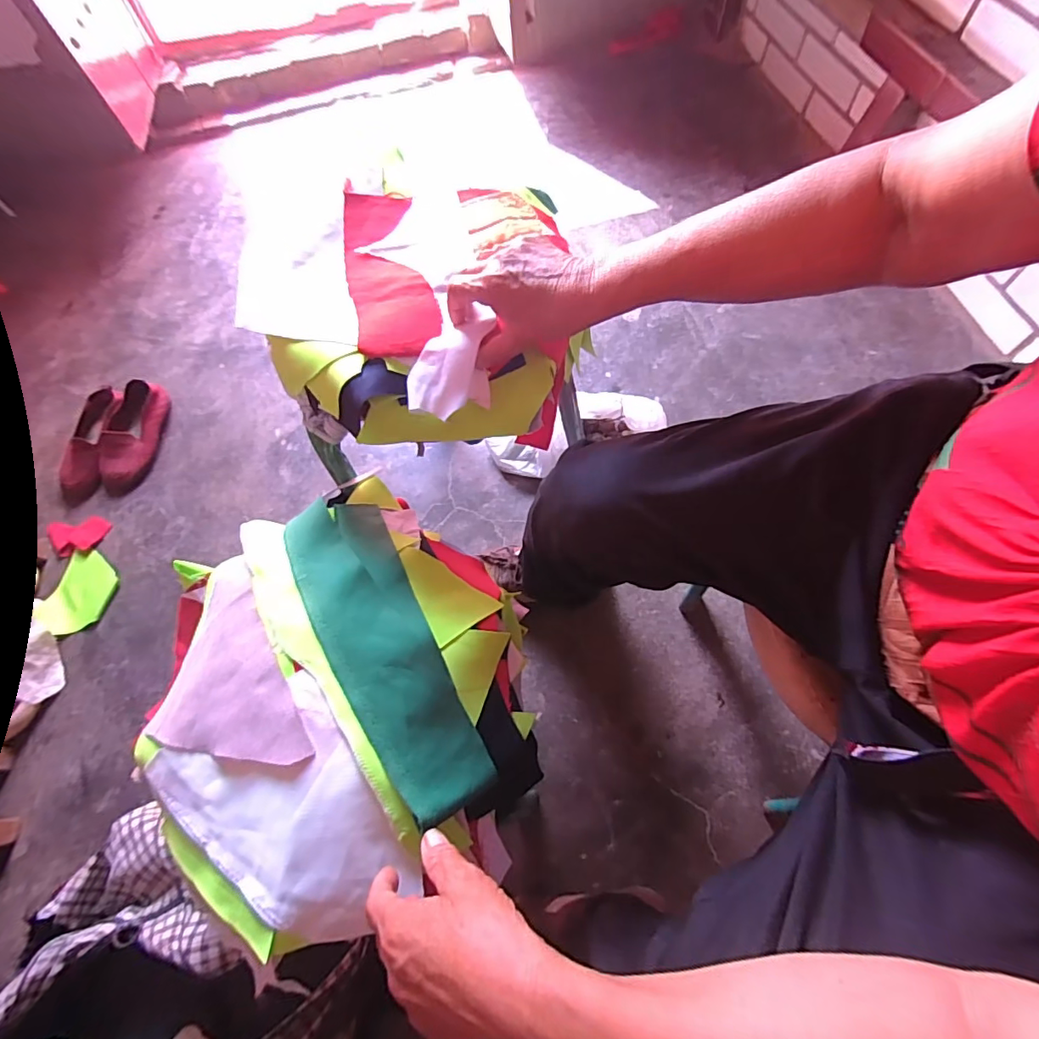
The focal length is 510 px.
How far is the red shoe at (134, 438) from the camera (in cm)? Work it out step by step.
Opposite edges: (151, 383), (111, 496)
Real size across the view ≈ 21.7 cm
Size in the image = √((151 - 111)² + (496 - 383)²) = 120 px
Depth = focal length · real size / size in the image = 510 · 21.7 / 120 = 92.2 cm
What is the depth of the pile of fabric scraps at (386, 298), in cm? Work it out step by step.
Opposite edges: (249, 330), (588, 332)
Real size across the view ≈ 33.0 cm
Size in the image = √((588 - 249)² + (332 - 330)²) = 339 px
Depth = focal length · real size / size in the image = 510 · 33.0 / 339 = 49.6 cm
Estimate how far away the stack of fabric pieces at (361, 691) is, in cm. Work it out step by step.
Opposite edges: (339, 487), (498, 880)
Real size across the view ≈ 38.8 cm
Size in the image = √((498 - 339)² + (880 - 487)²) = 424 px
Depth = focal length · real size / size in the image = 510 · 38.8 / 424 = 46.7 cm
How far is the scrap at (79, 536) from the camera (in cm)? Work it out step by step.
Opposite edges: (47, 537), (112, 527)
Real size across the view ≈ 11.2 cm
Size in the image = √((112 - 47)² + (537 - 527)²) = 66 px
Depth = focal length · real size / size in the image = 510 · 11.2 / 66 = 86.5 cm
